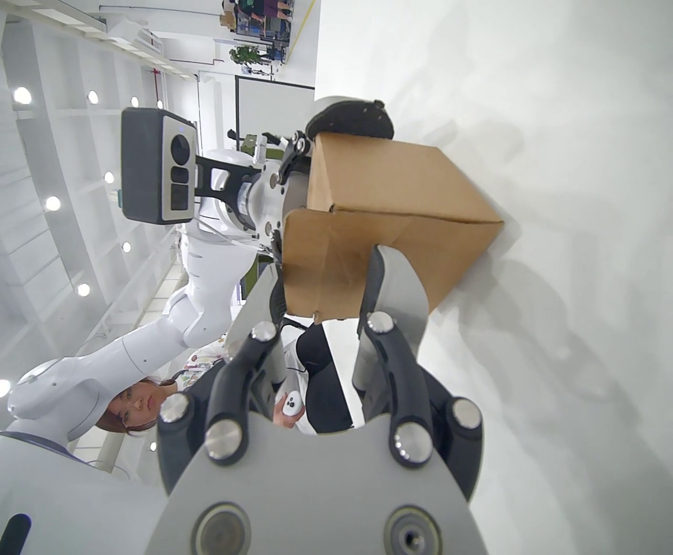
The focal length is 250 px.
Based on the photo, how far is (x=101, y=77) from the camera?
4431 millimetres

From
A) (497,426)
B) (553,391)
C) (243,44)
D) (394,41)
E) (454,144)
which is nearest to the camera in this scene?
(553,391)

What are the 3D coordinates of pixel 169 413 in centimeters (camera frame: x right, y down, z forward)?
(-4.2, 3.9, 6.4)

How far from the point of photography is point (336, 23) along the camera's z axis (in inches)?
13.14

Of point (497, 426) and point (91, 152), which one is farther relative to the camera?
point (91, 152)

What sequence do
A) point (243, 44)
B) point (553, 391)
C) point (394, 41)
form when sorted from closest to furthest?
point (553, 391) < point (394, 41) < point (243, 44)

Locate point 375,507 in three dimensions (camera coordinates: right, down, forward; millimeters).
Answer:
(10, 47, 45)

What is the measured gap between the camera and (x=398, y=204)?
0.349 feet

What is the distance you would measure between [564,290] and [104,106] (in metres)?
7.13

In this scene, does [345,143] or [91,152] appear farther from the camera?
[91,152]

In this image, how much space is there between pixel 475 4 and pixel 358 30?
7.80 inches

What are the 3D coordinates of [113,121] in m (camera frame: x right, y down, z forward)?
(-4.451, -3.045, 4.937)

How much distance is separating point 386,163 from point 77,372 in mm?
585

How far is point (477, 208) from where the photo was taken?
117 millimetres

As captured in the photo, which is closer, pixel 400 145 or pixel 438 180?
pixel 438 180

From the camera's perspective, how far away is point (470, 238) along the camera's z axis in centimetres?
11.9

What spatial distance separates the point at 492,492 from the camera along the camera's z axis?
0.406 feet

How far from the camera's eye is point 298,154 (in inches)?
6.56

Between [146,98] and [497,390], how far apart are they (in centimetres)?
822.9

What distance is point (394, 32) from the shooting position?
0.20 meters

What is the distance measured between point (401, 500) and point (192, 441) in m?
0.05

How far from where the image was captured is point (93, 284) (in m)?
4.68

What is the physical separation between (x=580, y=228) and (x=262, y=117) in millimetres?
1671
